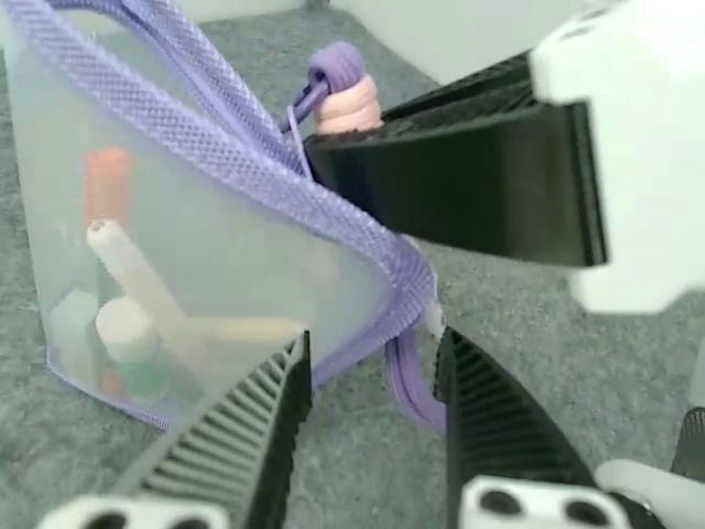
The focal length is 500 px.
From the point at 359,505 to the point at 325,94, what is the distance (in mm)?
219

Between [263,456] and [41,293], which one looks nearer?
[263,456]

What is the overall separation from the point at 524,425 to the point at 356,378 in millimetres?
229

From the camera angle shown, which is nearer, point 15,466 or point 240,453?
point 240,453

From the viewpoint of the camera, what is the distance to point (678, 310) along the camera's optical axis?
1.567ft

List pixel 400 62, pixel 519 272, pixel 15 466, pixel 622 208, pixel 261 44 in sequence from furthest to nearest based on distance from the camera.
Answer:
pixel 400 62, pixel 261 44, pixel 519 272, pixel 15 466, pixel 622 208

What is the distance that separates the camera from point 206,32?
55.1 cm

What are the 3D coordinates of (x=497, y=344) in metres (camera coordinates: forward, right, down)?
(0.374, 0.109, 0.060)

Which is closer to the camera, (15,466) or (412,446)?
(15,466)

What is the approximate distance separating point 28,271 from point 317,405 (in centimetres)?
18.9

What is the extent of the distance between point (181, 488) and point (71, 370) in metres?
0.216

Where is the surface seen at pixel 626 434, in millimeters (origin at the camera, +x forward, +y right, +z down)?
(356, 195, 121)

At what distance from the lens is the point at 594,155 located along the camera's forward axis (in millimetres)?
77

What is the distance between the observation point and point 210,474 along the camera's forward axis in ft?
0.269

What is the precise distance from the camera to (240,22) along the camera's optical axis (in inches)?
23.21

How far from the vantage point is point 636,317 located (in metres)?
0.449

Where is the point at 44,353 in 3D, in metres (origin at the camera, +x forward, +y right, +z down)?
(0.267, -0.164, 0.047)

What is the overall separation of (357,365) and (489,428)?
0.766 feet

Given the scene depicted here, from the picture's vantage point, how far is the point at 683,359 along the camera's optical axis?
1.415 ft

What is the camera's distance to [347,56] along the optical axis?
0.125 metres

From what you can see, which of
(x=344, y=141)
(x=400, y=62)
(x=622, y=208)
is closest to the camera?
(x=622, y=208)

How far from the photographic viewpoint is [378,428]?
11.75 inches
